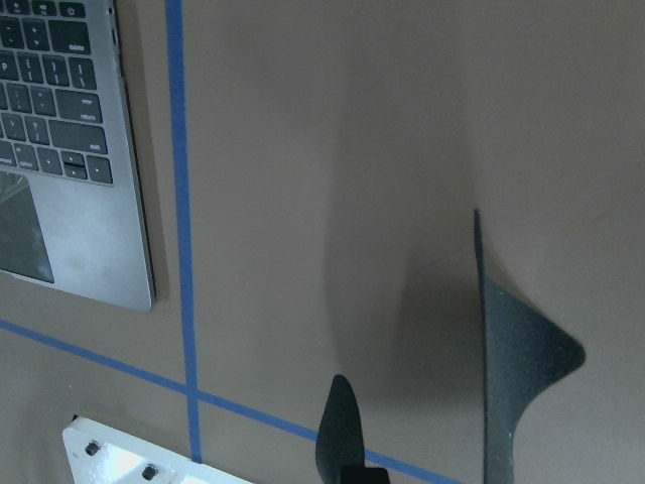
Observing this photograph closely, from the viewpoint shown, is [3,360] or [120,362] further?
[3,360]

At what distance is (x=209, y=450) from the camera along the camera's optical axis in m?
0.386

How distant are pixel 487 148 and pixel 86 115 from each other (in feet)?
0.724

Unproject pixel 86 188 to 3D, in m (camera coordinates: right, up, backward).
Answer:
(-0.148, 0.033, -0.291)

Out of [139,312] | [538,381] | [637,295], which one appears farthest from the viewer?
[139,312]

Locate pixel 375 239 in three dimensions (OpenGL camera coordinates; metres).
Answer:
(0.029, 0.000, -0.252)

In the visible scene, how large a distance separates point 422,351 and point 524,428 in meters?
0.075

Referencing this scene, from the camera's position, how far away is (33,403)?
1.491 feet

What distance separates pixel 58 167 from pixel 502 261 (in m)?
0.268

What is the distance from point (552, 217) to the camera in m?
0.216

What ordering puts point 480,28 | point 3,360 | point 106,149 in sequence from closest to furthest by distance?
point 480,28, point 106,149, point 3,360

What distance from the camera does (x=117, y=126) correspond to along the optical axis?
26.5cm

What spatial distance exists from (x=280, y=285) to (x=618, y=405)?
0.648 feet

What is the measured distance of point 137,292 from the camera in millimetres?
325

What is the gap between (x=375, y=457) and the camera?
1.068ft

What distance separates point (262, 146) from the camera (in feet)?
0.822

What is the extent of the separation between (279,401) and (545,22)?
0.913ft

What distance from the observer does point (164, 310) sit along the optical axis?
0.331m

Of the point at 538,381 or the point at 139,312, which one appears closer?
the point at 538,381

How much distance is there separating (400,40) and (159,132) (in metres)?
0.145

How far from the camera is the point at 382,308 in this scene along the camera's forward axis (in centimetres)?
27.0

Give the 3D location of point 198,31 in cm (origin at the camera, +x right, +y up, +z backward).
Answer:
(-6.3, 10.5, -23.5)

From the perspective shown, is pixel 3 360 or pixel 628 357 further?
pixel 3 360
